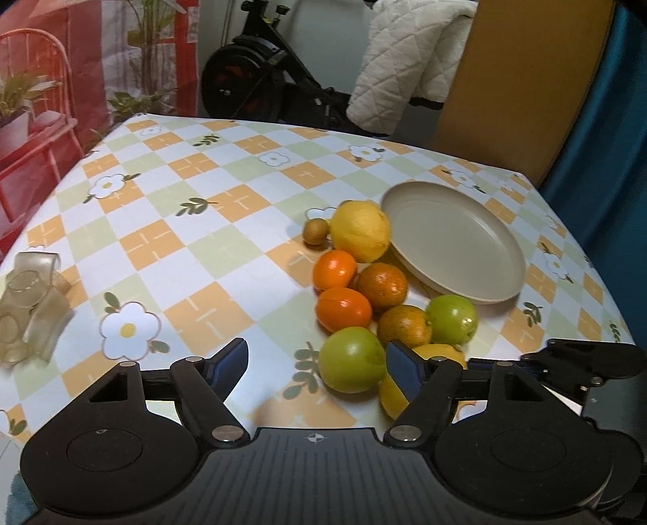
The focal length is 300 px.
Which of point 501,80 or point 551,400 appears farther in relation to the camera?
point 501,80

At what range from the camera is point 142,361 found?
0.197 meters

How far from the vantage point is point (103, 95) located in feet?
2.006

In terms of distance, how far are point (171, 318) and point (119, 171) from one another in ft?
0.879

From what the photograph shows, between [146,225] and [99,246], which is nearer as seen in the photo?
[99,246]

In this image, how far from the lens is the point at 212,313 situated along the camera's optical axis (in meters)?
0.237

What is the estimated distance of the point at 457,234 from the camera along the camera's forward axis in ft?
1.147

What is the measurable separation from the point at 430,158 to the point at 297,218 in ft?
1.079

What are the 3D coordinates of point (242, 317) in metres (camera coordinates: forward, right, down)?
(0.239, -0.060, 0.036)

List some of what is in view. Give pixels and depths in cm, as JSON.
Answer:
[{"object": "tan board", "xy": [526, 81], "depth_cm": 45.3}, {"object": "quilted white cloth", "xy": [400, 69], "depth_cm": 67.1}, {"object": "exercise bike", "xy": [251, 85], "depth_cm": 107.2}, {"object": "empty beige plate", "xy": [457, 242], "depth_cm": 33.8}, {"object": "small brown fruit", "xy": [316, 231], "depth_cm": 28.8}]

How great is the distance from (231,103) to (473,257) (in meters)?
1.264

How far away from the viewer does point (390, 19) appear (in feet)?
2.047

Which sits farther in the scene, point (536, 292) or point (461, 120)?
point (461, 120)

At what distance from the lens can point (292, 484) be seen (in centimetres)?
4.4

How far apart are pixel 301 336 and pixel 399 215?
194 mm

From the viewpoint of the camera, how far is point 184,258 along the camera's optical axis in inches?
10.54

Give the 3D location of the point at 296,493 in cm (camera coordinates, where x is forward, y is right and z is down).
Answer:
(4.2, -0.3, 3.8)

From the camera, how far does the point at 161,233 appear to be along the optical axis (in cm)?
28.3
